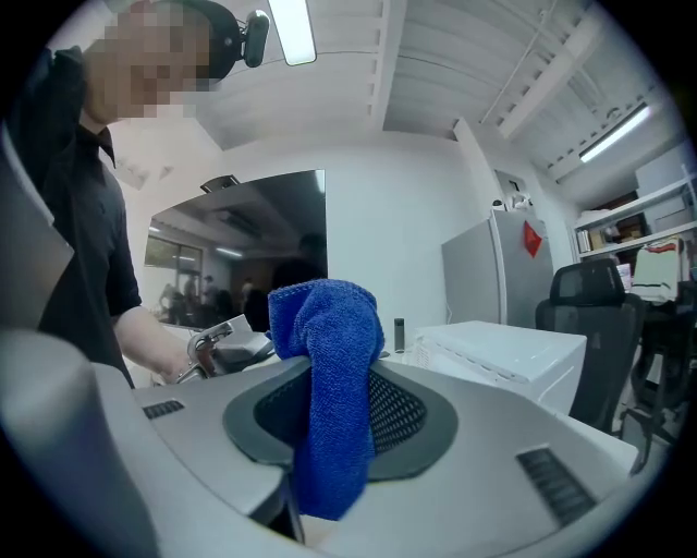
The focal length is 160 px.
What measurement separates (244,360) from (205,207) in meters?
0.946

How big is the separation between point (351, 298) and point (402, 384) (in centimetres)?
5.8

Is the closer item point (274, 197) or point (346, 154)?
point (274, 197)

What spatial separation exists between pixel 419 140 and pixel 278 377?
1991 millimetres

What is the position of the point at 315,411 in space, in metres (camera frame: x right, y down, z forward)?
(-0.019, 0.085, 0.086)

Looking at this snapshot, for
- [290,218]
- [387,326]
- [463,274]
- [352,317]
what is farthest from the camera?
[387,326]

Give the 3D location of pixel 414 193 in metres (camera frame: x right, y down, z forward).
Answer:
(0.563, -0.676, 1.199)

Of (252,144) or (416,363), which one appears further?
(252,144)

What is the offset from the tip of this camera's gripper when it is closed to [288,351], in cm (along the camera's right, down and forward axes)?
(-3.4, 0.1, 0.2)

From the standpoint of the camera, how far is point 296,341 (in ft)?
0.348

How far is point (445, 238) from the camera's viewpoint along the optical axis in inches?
45.58

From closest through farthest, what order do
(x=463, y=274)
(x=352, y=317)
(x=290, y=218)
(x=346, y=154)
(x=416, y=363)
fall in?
(x=352, y=317)
(x=416, y=363)
(x=290, y=218)
(x=463, y=274)
(x=346, y=154)

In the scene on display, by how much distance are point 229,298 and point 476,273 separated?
4.095 feet

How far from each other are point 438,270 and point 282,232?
1084 millimetres

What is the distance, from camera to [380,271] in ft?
3.752

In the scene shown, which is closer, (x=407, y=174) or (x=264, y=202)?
(x=264, y=202)

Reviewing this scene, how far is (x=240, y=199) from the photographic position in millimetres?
661

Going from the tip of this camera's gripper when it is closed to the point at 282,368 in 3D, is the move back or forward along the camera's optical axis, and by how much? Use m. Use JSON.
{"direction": "back", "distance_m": 0.023}

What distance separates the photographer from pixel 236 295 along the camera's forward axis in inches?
24.51

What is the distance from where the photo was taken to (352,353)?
93 millimetres

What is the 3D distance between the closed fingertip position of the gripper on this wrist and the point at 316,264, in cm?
53.5

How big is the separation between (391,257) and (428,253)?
0.966ft

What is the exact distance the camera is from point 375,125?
50.39 inches

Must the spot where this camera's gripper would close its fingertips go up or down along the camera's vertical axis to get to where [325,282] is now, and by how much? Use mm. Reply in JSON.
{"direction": "up", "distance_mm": 49}

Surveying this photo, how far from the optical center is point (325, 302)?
10.5 centimetres

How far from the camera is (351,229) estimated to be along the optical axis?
46.42 inches

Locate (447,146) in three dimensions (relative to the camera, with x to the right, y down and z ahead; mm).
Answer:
(1038, -1326, 1258)
